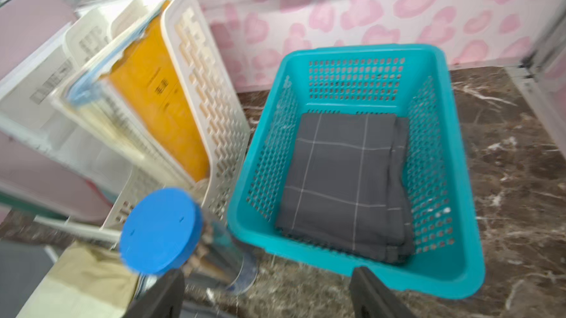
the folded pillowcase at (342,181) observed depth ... 0.34 meters
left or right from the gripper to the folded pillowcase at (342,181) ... right
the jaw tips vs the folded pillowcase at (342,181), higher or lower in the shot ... lower
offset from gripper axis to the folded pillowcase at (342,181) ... right: 0.12 meters; down: 0.09 meters
